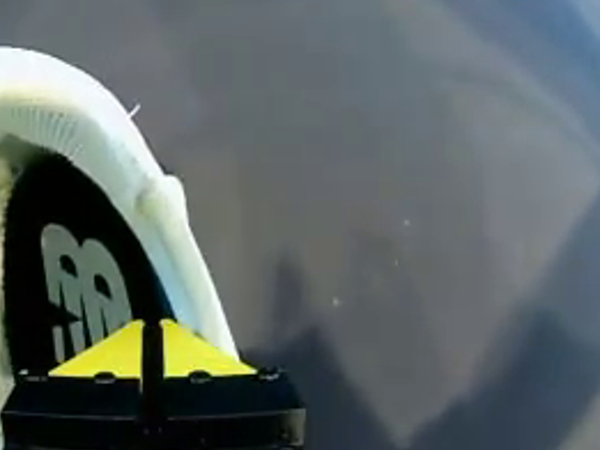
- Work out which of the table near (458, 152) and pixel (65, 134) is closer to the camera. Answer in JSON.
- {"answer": "pixel (65, 134)"}
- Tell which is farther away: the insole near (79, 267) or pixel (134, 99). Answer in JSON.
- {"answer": "pixel (134, 99)"}
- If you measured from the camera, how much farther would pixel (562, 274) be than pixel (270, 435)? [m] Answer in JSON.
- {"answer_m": 0.182}
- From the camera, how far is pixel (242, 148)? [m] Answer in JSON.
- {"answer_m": 0.201}
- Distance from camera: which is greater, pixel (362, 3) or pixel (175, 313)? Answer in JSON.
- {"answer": "pixel (362, 3)"}
